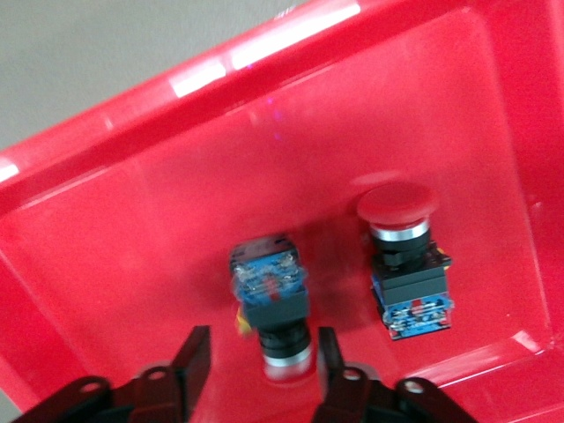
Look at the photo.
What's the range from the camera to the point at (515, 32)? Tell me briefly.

Close to 150 millimeters.

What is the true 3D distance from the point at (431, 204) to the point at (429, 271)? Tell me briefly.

Somewhere around 33 millimeters.

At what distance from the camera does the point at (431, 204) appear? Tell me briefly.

171 millimeters from the camera.

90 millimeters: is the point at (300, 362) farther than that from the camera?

Yep

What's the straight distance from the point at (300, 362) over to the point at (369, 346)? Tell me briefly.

Best guess: 56 millimeters.

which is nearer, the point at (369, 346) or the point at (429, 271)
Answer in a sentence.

The point at (429, 271) is nearer.

